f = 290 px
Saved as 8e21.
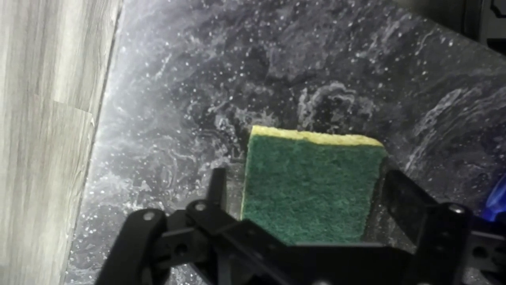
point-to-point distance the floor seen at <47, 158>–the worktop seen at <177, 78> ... 135.3cm
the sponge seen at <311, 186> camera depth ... 16.5cm
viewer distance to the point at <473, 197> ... 18.1cm
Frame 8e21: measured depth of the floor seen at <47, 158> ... 122.0cm
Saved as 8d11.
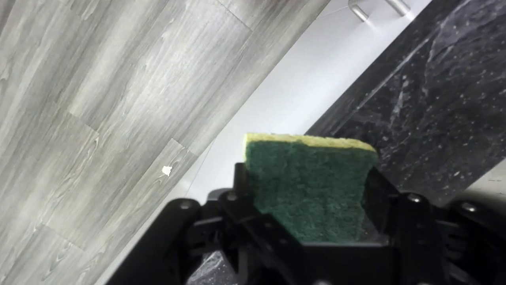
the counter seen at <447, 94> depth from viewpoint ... 16.1cm
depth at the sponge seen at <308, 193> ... 15.7cm
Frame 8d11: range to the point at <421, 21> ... 16.0cm
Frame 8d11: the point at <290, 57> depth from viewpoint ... 87.9cm
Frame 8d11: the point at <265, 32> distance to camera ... 101.7cm
